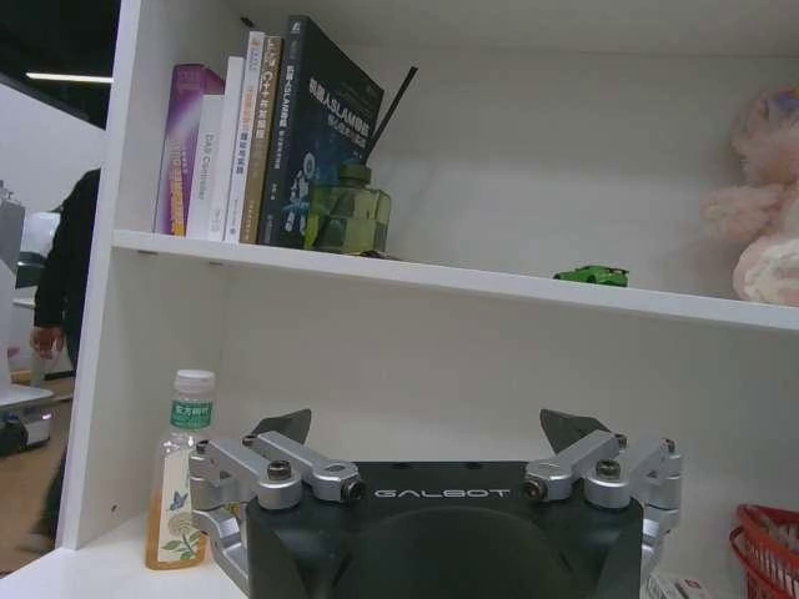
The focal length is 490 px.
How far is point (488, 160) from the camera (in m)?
0.67
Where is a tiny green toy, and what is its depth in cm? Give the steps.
Pixel: (603, 275)
Opposite edges: (566, 271), (627, 277)
Size in pixels = √((627 − 566)² + (277 − 271)²) = 61 px
Actual size ≈ 6.0 cm
Distance = focal length × actual size ÷ size in pixels = 490 × 6.0 ÷ 61 = 48.2 cm
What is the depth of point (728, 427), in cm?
61.3
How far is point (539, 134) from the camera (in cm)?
66.0
